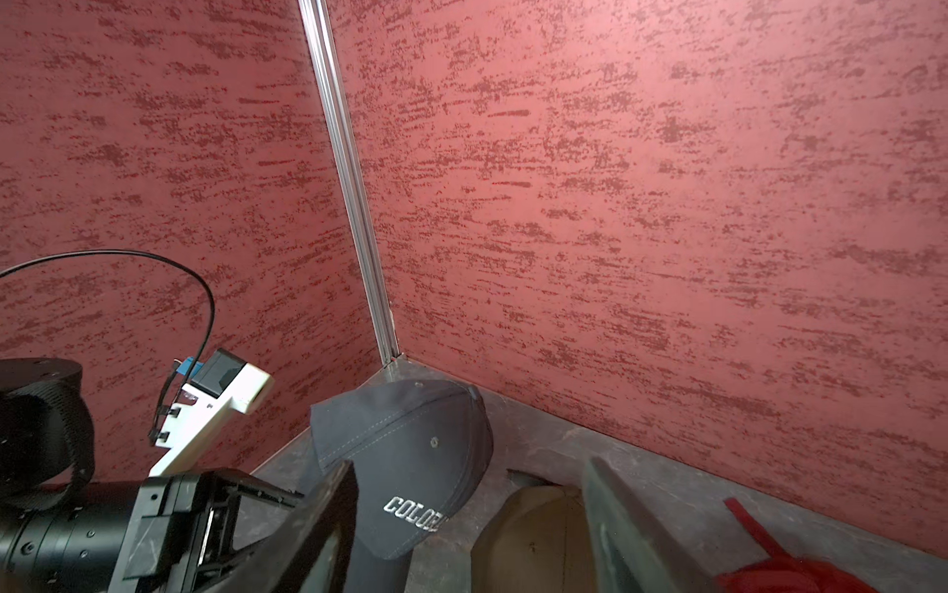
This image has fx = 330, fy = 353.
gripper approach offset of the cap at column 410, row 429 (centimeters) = 15.4
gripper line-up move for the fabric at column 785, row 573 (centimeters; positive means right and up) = [27.5, -25.2]
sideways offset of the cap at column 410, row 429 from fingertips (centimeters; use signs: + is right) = -5.8
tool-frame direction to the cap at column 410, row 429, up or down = down
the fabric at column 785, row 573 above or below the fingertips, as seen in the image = below
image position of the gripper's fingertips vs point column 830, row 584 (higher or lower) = higher
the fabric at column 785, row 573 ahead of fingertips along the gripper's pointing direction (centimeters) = 10.0
